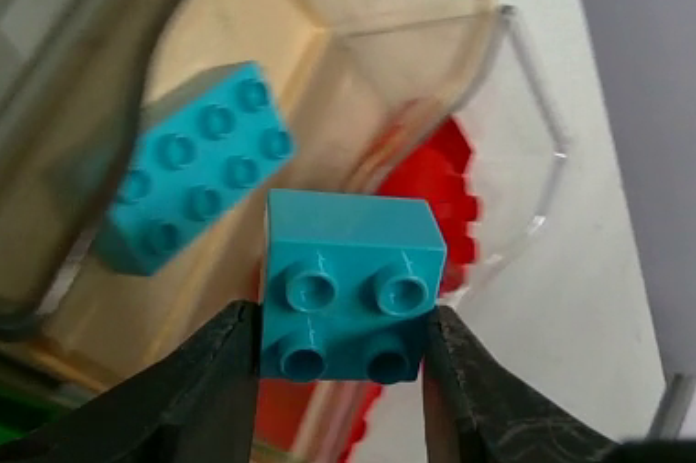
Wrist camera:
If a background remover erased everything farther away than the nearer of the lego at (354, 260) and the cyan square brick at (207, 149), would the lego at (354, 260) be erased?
no
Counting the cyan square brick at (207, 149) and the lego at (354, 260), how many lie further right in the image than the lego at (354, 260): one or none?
none
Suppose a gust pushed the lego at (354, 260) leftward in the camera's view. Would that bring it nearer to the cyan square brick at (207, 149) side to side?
yes
